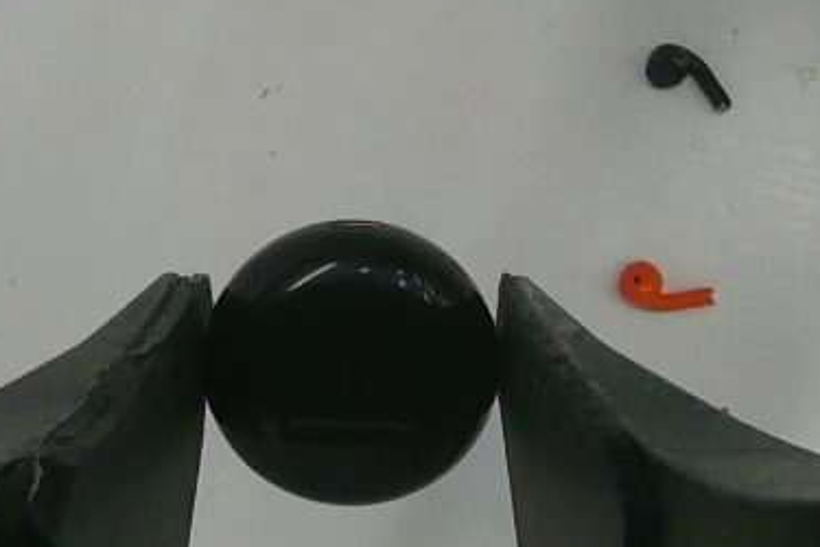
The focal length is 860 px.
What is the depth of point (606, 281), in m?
0.314
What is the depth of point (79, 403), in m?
0.090
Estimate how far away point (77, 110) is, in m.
0.437
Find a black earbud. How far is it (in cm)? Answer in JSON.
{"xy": [672, 64], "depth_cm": 30.4}
